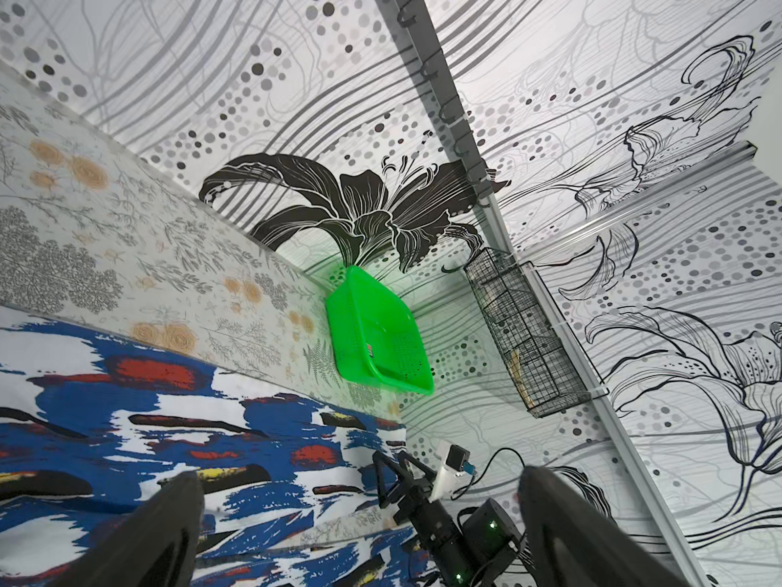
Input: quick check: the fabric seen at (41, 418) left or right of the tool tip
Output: left
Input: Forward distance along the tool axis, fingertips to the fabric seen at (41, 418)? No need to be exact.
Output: around 14 cm
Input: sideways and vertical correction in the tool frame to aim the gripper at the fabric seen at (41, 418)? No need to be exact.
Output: left 27 cm / down 13 cm
